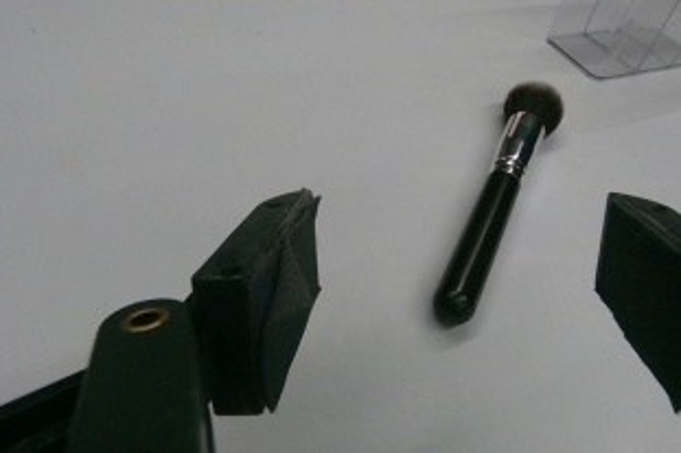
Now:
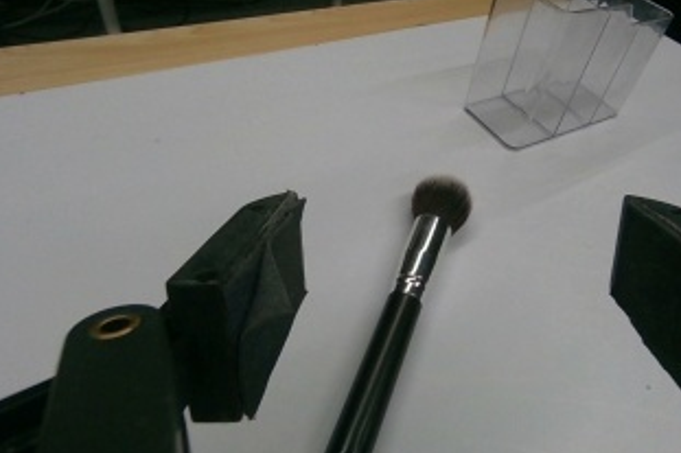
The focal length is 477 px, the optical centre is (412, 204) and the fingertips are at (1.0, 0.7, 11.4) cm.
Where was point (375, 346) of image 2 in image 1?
[480, 215]
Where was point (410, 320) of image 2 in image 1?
[511, 196]
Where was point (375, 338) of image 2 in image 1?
[480, 205]
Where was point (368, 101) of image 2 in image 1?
[454, 25]
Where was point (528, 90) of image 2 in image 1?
[611, 32]
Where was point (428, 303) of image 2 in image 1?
[524, 189]
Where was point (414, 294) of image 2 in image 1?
[515, 175]
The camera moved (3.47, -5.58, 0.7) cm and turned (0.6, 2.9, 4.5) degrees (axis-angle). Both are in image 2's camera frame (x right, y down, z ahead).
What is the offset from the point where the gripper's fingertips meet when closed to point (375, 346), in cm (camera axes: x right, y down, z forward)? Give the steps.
Match in image 1: (480, 215)
Lens distortion: small
Without the rotation = (480, 215) rotated by (-0.6, -2.9, -4.5) degrees = (456, 216)
Parallax in y = 216 − 346 = -130 px
Pixels from centre = 216 − 204 = 12 px
Depth = (focal length × move down − pixels from centre × move ahead) ÷ parallax = (477 × (-5.58) − 12 × 0.7) ÷ (-130) = (-2661.66 − 8.4) ÷ (-130) = -2670.06 ÷ (-130) = 20.5 cm
Right of the camera = (x − centre x) × depth ÷ focal length = (375 − 412) × 20.5 ÷ 477 = -1.6 cm
Down from the camera = (y − centre y) × depth ÷ focal length = (346 − 204) × 20.5 ÷ 477 = 6.1 cm
Offset = (right, down, depth) − fingertips = (-1.6, 6.1, 20.5) − (1.0, 0.7, 11.4) = (-2.6, 5.4, 9.1) cm
Would the fingertips close on that exact spot? no
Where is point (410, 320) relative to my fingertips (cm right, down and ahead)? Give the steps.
Match in image 1: (511, 196)
Lens distortion: small
Without the rotation = (511, 196) rotated by (-0.6, -2.9, -4.5) degrees = (485, 194)
Parallax in y = 194 − 320 = -126 px
Pixels from centre = 194 − 204 = -10 px
Depth = (focal length × move down − pixels from centre × move ahead) ÷ parallax = (477 × (-5.58) − (-10) × 0.7) ÷ (-126) = (-2661.66 − (-7)) ÷ (-126) = -2654.66 ÷ (-126) = 21.1 cm
Right of the camera = (x − centre x) × depth ÷ focal length = (410 − 412) × 21.1 ÷ 477 = -0.1 cm
Down from the camera = (y − centre y) × depth ÷ focal length = (320 − 204) × 21.1 ÷ 477 = 5.1 cm
Offset = (right, down, depth) − fingertips = (-0.1, 5.1, 21.1) − (1.0, 0.7, 11.4) = (-1.1, 4.4, 9.7) cm
Would the fingertips close on that exact spot? no
